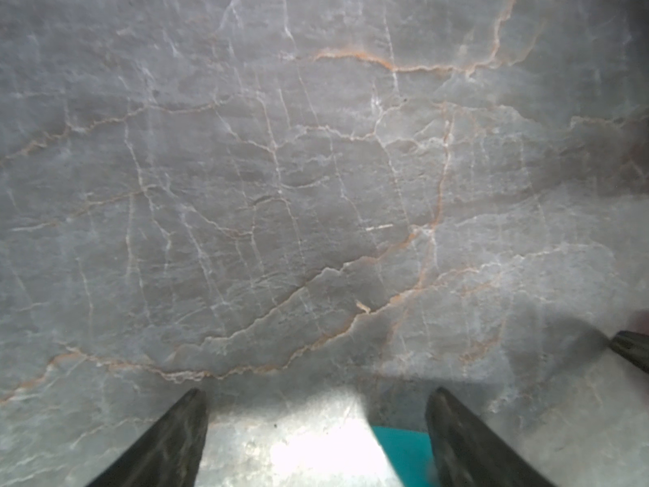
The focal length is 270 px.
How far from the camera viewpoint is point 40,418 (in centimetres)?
8.4

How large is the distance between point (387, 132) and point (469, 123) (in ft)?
0.13

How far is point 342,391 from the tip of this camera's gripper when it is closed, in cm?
1.7

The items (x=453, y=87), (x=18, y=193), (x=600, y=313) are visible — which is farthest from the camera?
(x=600, y=313)

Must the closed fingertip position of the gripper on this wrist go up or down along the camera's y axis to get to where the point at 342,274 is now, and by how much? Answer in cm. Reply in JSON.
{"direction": "up", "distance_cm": 4.0}

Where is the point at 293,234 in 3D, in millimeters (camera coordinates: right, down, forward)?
(-12, -3, 103)

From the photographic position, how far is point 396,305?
0.371 feet

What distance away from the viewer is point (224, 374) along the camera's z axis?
9.7 cm

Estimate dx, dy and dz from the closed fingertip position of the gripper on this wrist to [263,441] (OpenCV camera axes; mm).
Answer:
(-20, 19, 6)

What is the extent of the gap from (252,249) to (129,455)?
0.201ft

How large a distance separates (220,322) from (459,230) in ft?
0.34

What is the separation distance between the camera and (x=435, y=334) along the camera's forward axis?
4.64 inches

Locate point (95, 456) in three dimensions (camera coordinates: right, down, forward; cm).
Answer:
(-7.7, 6.7, 8.8)

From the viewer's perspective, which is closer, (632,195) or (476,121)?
(476,121)

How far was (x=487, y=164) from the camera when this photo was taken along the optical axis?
0.12 m

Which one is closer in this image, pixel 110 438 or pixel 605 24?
pixel 110 438

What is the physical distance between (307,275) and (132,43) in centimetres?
9.5

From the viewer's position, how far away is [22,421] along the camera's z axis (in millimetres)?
83

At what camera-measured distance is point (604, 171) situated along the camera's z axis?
13.8 centimetres

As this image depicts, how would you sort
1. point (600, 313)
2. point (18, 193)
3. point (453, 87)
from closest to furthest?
point (18, 193) → point (453, 87) → point (600, 313)

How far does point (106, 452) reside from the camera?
3.49 inches

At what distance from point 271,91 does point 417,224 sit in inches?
2.94

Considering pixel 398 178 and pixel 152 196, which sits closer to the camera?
pixel 152 196

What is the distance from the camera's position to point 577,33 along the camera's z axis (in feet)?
0.44

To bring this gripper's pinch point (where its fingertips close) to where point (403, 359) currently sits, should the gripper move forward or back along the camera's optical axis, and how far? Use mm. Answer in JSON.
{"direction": "forward", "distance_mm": 20}

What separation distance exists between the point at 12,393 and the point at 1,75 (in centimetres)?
9.3

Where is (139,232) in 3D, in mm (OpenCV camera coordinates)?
(-63, -3, 90)
